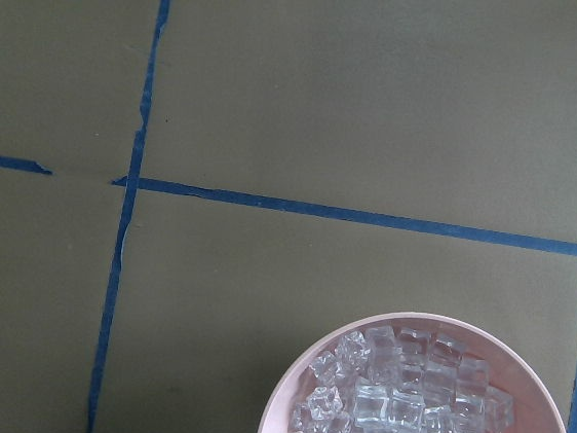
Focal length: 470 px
Q: Could you tell me the width of the ice @ (407,406)?
A: about 24 mm
Q: How far back from the lens is the ice @ (407,406)?
A: about 346 mm
